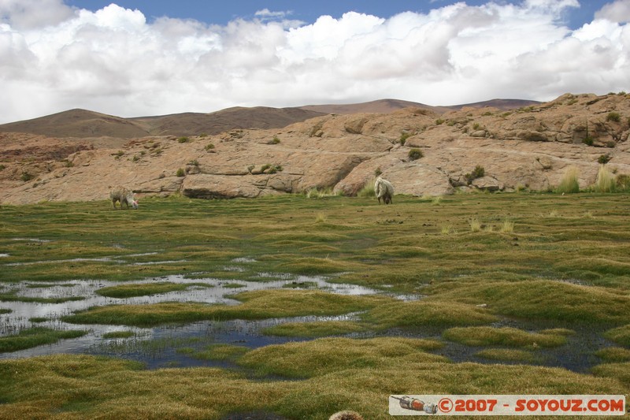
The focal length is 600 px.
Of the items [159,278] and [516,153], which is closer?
[159,278]

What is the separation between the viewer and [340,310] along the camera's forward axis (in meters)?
14.1

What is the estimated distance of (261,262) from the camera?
21.5 m

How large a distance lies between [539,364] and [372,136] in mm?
64374

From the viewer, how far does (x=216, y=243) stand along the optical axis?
1061 inches

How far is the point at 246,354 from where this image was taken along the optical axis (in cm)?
1073

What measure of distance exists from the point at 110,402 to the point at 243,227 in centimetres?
2430

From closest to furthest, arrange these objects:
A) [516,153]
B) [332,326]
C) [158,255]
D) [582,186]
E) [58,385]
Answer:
[58,385], [332,326], [158,255], [582,186], [516,153]

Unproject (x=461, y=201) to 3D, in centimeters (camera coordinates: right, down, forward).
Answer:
(1042, -61, 4222)

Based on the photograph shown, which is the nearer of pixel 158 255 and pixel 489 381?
pixel 489 381

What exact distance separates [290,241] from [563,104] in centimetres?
6280

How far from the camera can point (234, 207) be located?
46062 millimetres

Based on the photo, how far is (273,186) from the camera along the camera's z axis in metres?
63.2

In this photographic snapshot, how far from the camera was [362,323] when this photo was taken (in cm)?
1298

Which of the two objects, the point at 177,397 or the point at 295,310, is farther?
the point at 295,310

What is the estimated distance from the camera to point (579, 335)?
1168 centimetres

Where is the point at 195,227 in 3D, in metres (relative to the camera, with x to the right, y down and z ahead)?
(-6.61, 0.96, 32.97)

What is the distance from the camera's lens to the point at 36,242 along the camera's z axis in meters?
27.8

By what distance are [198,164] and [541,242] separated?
53156 mm

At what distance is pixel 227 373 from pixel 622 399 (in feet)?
18.9

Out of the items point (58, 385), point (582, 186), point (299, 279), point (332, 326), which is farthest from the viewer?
point (582, 186)

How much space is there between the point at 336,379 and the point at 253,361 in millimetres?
2066

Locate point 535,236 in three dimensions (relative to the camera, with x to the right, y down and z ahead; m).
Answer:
(9.08, 1.07, 24.56)
